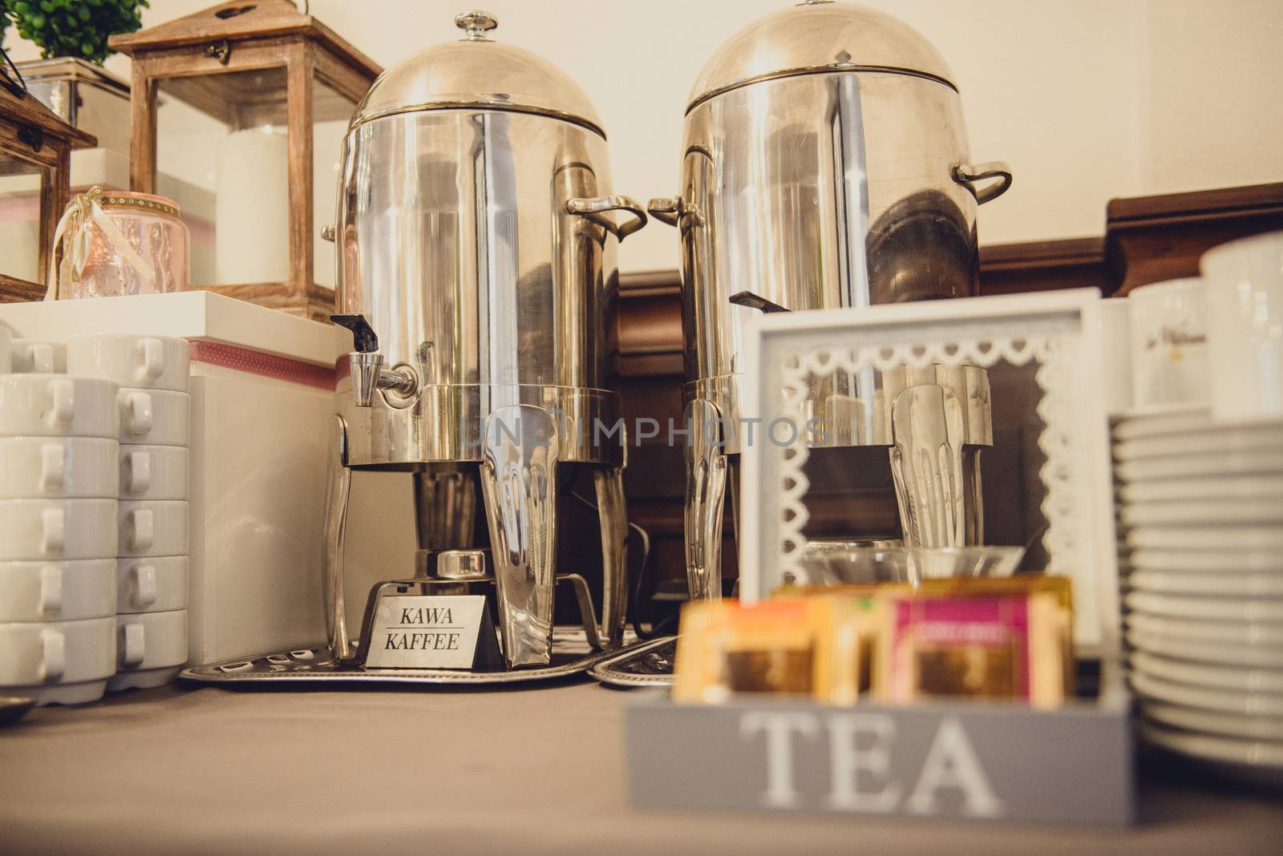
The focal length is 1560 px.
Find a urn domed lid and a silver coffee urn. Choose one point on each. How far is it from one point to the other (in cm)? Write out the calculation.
Urn domed lid: pixel (478, 81), depth ≈ 128.5 cm
Silver coffee urn: pixel (479, 325), depth ≈ 124.5 cm
Difference in the image plane ≈ 20.3 cm
Depth difference = 128.5 - 124.5 = 4.0 cm
Straight-line distance = √(difference in the image plane² + depth difference²) = √(20.3² + 4.0²) = 20.7 cm
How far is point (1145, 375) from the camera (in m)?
0.953
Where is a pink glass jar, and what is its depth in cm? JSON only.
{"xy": [121, 246], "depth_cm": 134.3}
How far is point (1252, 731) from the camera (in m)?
0.824
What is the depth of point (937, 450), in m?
1.191
